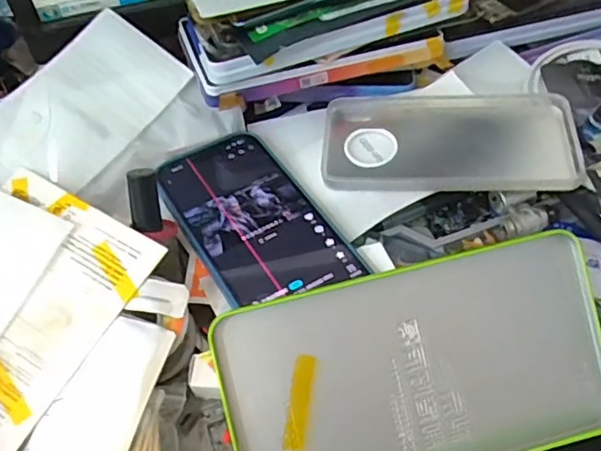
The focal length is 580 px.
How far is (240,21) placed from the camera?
39.3 centimetres

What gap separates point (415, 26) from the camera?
399mm

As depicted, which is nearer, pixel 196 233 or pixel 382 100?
pixel 196 233

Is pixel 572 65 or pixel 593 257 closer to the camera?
pixel 593 257

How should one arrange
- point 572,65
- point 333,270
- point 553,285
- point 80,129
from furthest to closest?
point 572,65, point 80,129, point 333,270, point 553,285

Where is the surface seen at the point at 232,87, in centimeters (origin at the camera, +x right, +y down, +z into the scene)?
(-4.6, -9.2, 39.0)

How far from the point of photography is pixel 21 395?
302mm

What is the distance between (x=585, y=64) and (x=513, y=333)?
0.800 feet

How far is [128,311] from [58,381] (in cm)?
4.9

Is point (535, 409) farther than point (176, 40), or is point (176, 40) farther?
point (176, 40)

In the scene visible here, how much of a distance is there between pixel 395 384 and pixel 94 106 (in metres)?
0.273

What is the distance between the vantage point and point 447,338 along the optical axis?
1.071 ft

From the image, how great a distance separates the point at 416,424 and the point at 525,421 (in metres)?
0.069

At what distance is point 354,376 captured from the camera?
287mm

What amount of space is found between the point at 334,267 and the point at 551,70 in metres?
0.233

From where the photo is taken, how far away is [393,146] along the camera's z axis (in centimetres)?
40.4

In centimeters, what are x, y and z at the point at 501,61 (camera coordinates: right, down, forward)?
(15.3, -12.5, 44.4)

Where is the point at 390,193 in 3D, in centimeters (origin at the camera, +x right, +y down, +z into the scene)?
(5.8, -2.1, 37.5)

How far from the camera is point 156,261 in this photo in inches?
13.08

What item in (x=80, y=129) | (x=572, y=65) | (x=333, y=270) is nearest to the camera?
(x=333, y=270)

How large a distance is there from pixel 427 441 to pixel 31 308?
22.3cm

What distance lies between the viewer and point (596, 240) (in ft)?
1.224

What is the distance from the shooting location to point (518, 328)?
0.317m
